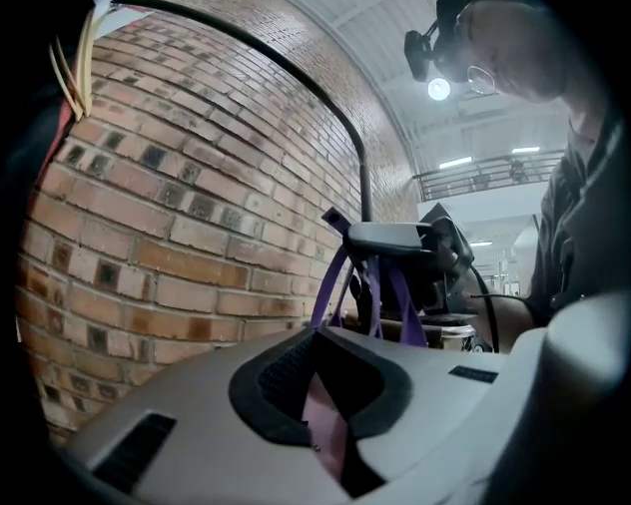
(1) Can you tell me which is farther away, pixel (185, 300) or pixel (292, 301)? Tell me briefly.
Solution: My answer is pixel (292, 301).
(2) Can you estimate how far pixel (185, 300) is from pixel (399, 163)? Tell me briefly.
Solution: About 2956 millimetres apart.
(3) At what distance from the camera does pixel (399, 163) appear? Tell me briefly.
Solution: I'd say 2098 millimetres.
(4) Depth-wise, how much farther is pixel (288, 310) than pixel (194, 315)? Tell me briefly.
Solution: Close to 165 millimetres.
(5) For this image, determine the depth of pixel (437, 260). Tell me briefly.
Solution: Roughly 142 millimetres.
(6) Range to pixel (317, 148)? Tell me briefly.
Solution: Close to 571 millimetres.
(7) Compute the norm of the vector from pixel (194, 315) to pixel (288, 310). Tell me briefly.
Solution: Around 239 millimetres, point to point.
